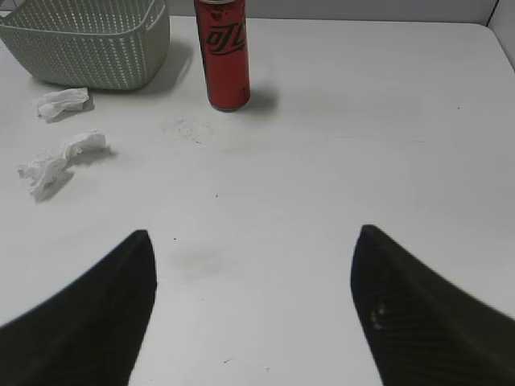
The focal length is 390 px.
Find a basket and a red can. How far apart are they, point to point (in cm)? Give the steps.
Basket: pixel (88, 44), depth ≈ 48.0 cm
Red can: pixel (221, 52), depth ≈ 46.3 cm
Difference in the image plane ≈ 16.2 cm
Depth difference = 48.0 - 46.3 = 1.7 cm
Total distance = √(difference in the image plane² + depth difference²) = √(16.2² + 1.7²) = 16.3 cm
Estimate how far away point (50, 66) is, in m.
0.53
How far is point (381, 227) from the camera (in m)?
0.39
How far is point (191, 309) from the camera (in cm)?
34.9
